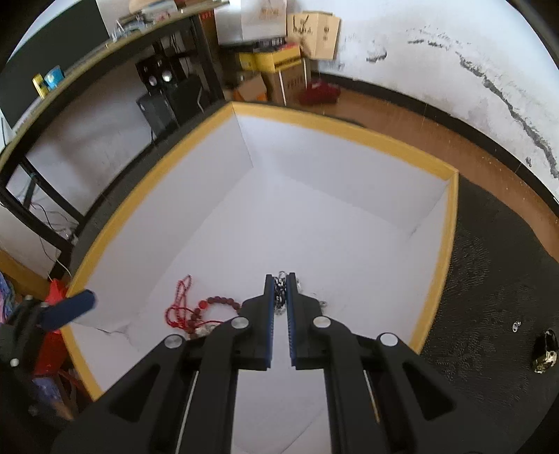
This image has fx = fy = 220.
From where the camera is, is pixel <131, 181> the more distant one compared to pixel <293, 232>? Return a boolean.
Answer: True
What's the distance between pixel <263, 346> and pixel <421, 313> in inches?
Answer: I get 3.5 inches.
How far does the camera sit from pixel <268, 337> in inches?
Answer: The depth is 2.9 inches.
